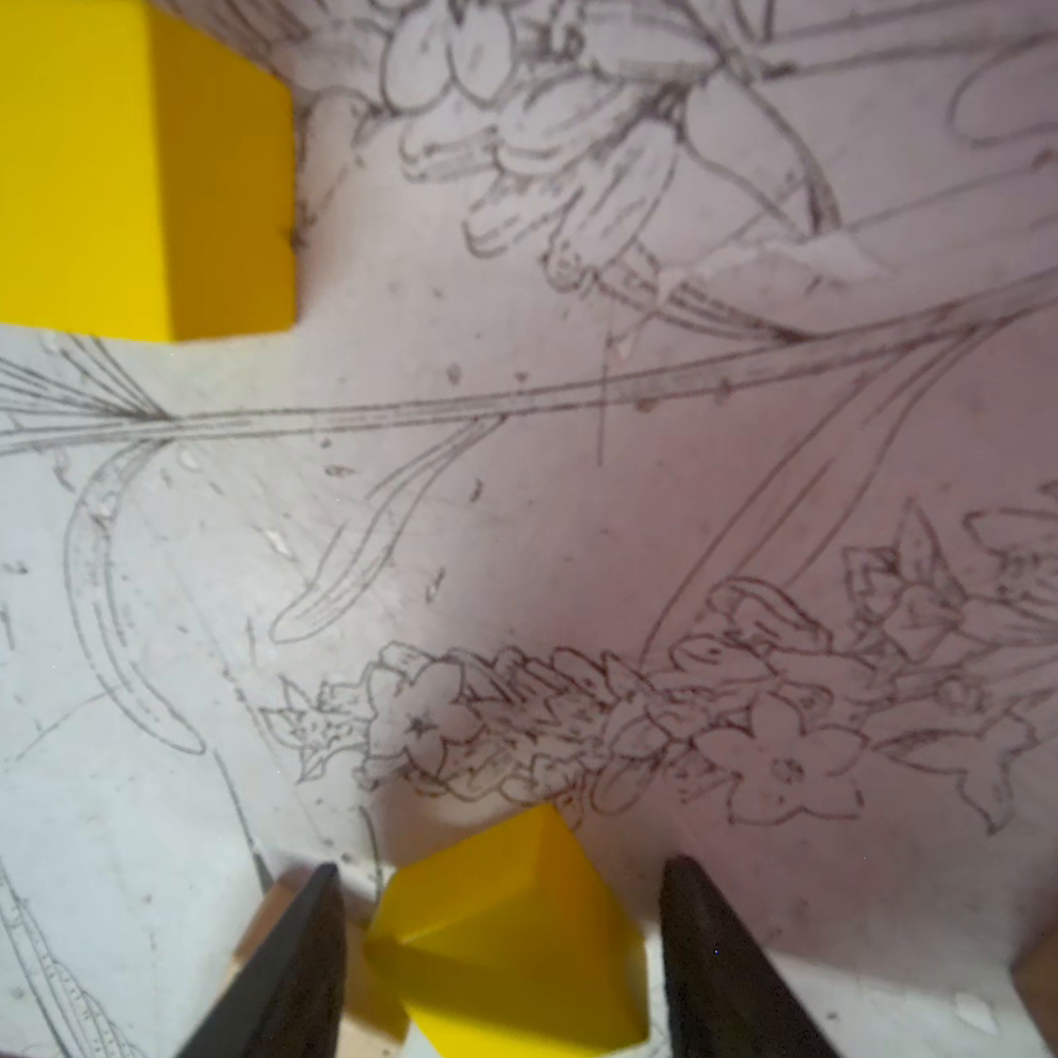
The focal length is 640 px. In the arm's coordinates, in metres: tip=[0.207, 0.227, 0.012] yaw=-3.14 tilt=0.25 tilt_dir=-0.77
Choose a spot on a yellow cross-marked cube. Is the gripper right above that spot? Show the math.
Yellow cross-marked cube: pixel (501, 936)
Where the gripper would land: (504, 901)
Error right in the image ≈ 0.001 m
Error up in the image ≈ 0.003 m
Image right, in the arm's axes = (cos(yaw), sin(yaw)) = (cos(-3.14), sin(-3.14)) = (-1.000, -0.002)
Image up, in the arm's axes = (-sin(yaw), cos(yaw)) = (0.002, -1.000)
Move = error right * image right + error up * image up = 0.001 * (-1.000, -0.002) + 0.003 * (0.002, -1.000) = (-0.001, -0.003) m
New position = tip + move = (0.207, 0.227) + (-0.001, -0.003) = (0.206, 0.224) m
Length of the move = sqrt((-0.001)^2 + (-0.003)^2) = 0.003 m
Lined up (within 0.02 m)? 0.003 < 0.02, so yes
